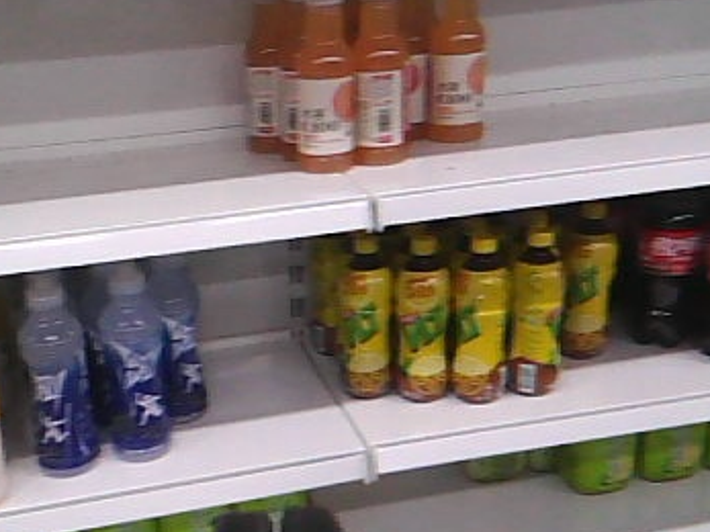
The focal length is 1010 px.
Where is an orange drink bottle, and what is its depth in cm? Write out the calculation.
Location: (457, 41)
Edges: (432, 55), (485, 56)
Size in the image = sqrt((485 - 432)**2 + (56 - 55)**2) = 53 px
Actual size ~ 6.4 cm
Depth = focal length * actual size / size in the image = 1010 * 6.4 / 53 = 122.0 cm
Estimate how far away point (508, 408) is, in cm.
122.9
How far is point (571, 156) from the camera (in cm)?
114.3
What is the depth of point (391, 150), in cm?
114.4
